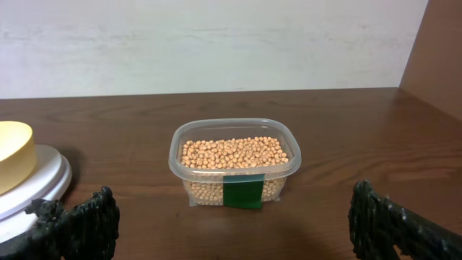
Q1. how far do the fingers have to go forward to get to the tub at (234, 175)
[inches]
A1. 5in

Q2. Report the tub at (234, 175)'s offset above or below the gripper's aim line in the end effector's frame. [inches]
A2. down: 3in

